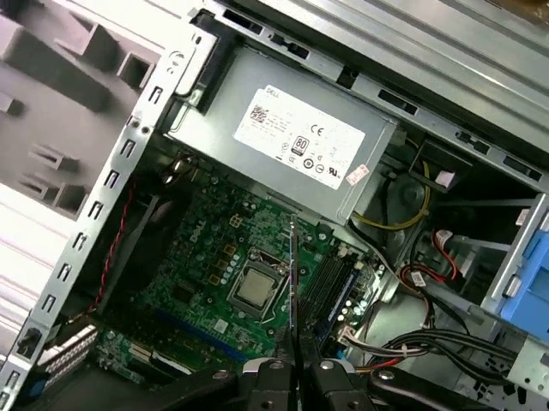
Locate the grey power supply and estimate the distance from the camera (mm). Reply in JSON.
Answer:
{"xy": [292, 149], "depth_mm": 226}

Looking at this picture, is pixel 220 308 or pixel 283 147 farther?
pixel 220 308

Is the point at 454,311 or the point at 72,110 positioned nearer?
the point at 454,311

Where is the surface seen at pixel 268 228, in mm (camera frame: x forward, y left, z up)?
(369, 7, -21)

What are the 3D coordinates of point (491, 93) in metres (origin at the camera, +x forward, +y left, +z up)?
(0.212, -0.137, 0.073)

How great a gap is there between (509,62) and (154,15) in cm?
35.4

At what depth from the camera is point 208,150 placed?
0.227 metres

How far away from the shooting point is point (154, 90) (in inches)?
8.39

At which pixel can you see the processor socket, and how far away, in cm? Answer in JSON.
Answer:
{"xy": [255, 289], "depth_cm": 36.4}

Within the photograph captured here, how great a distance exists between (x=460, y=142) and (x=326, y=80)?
95mm

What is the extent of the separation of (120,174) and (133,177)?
11 millimetres

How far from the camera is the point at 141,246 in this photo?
0.255 m

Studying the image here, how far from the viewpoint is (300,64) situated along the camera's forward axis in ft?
0.714

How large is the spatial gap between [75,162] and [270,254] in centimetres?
24.0

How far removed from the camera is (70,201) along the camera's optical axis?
350 mm

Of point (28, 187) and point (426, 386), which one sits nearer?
point (426, 386)

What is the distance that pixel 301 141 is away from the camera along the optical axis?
226 millimetres

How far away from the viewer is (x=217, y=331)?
0.370 metres

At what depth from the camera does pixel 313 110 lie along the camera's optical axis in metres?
0.226
